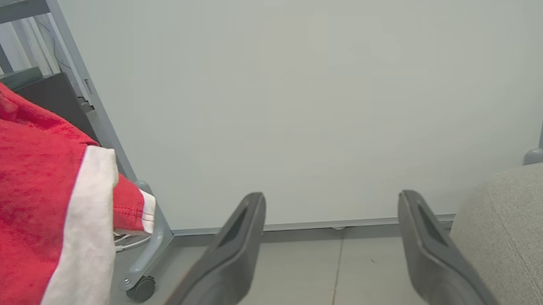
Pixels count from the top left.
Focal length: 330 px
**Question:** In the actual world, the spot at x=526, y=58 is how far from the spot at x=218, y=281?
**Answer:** I'd say 73 centimeters.

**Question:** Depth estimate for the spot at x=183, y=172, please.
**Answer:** The spot at x=183, y=172 sits about 87 centimeters away.

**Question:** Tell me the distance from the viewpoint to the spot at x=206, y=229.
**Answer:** It's 94 centimeters away.

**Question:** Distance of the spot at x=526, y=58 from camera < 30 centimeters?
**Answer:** Nope.

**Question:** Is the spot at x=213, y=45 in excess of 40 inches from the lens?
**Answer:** Nope.

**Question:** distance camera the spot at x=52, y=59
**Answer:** 311 centimeters from the camera.

